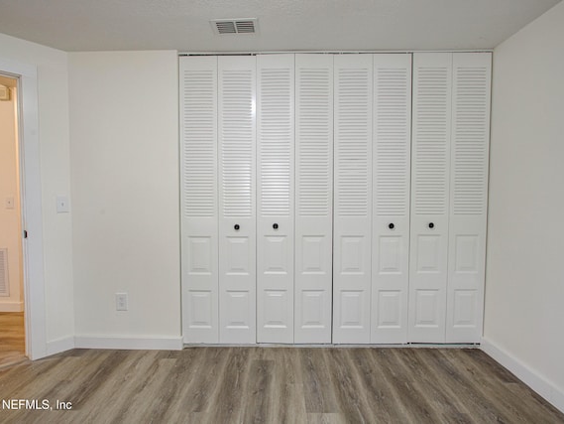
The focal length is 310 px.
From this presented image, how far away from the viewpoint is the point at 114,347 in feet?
8.94

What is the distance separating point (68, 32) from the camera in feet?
7.60

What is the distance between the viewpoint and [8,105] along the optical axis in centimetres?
346

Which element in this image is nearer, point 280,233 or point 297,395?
point 297,395

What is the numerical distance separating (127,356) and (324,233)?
1995 millimetres

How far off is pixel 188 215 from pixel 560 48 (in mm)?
2959

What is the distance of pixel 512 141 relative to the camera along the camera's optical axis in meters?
2.44

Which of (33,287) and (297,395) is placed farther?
(33,287)

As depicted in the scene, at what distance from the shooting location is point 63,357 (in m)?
2.57

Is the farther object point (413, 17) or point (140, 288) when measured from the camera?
point (140, 288)

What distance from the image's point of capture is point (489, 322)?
268 cm

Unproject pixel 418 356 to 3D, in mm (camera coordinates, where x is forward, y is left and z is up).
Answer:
(2614, -1161, -1230)

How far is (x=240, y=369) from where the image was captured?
94.9 inches

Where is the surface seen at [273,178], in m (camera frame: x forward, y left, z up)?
(2.72, 0.08, 0.30)

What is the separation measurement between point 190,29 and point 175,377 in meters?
2.62

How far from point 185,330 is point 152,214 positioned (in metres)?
1.08

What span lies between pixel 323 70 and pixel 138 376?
2897 mm

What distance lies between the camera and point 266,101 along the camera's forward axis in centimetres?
269

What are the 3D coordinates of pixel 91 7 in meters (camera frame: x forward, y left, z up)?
(2.01, 1.26, 1.35)

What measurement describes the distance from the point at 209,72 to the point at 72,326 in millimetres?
2560

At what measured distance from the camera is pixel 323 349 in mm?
2726
